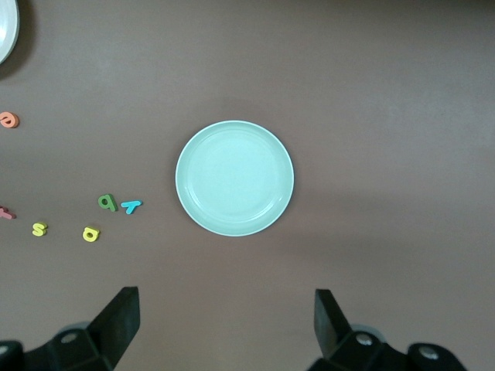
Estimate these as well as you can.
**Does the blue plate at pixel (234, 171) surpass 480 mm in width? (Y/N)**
N

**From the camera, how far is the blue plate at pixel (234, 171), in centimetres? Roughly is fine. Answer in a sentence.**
From the lens, the blue plate at pixel (234, 171) is about 52 cm away.

